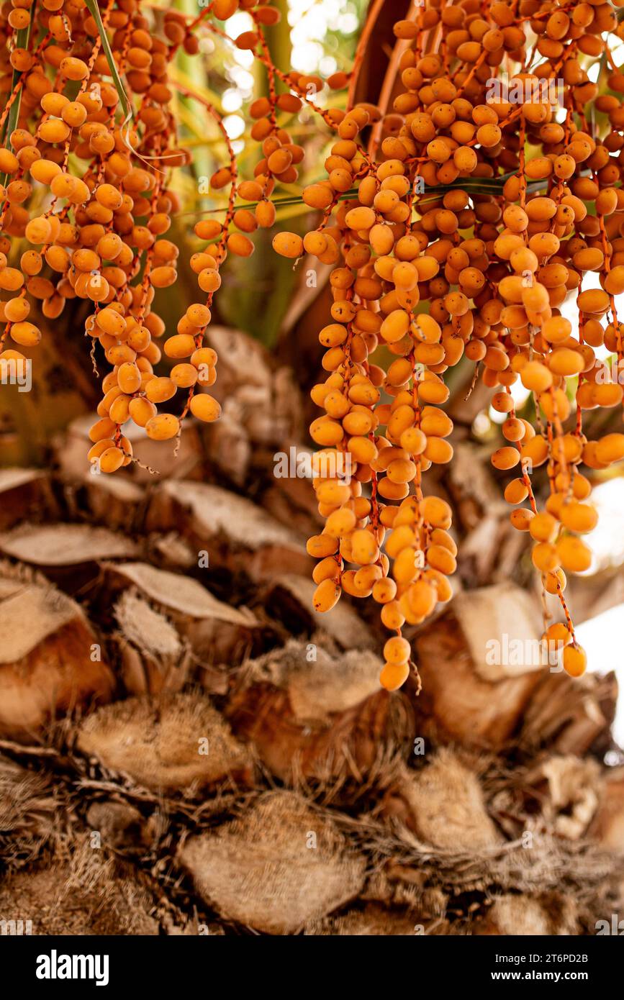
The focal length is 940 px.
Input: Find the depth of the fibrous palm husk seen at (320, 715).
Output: 0.750 m
